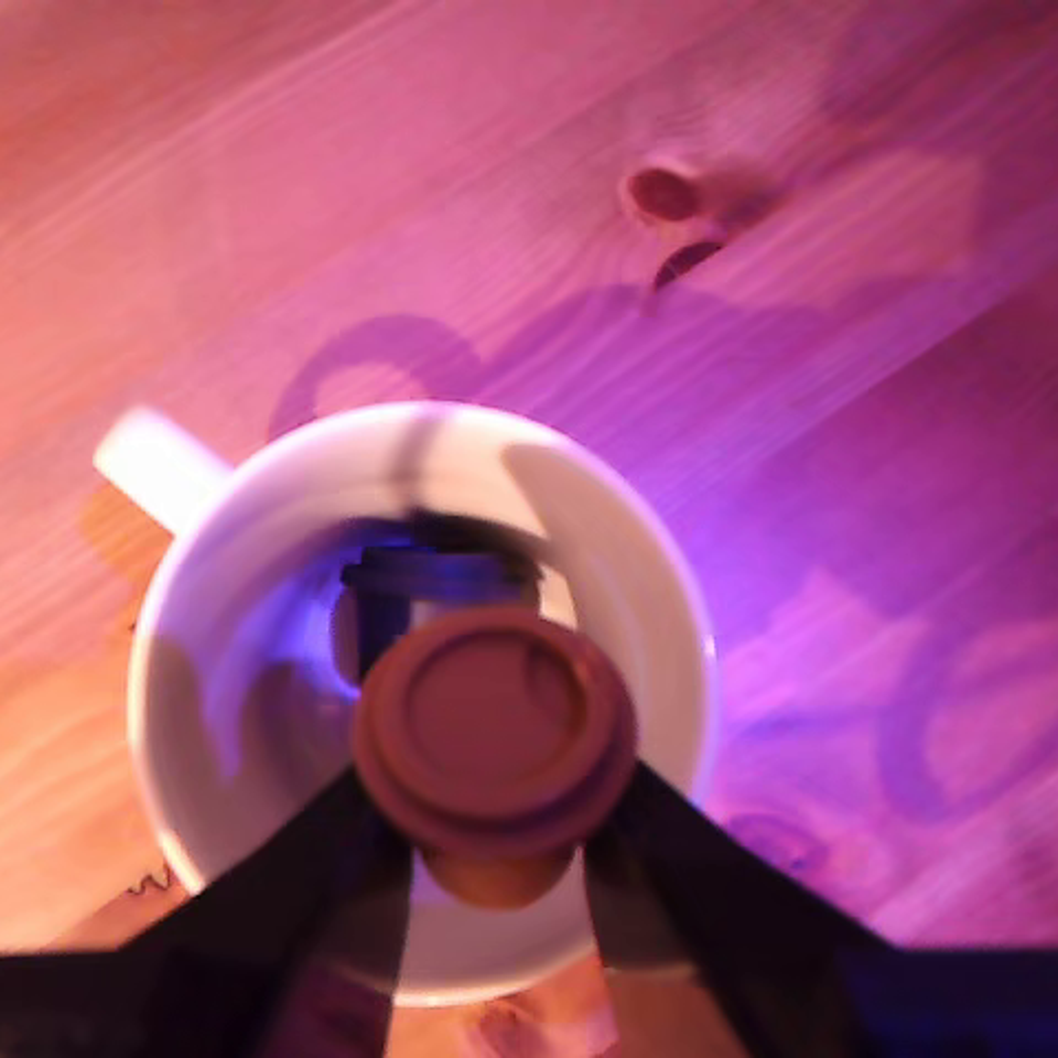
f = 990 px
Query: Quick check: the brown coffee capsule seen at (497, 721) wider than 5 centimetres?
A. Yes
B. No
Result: B
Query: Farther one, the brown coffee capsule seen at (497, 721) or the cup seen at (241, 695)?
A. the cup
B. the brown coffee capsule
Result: A
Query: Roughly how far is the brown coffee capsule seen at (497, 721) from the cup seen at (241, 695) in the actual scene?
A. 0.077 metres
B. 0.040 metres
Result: A
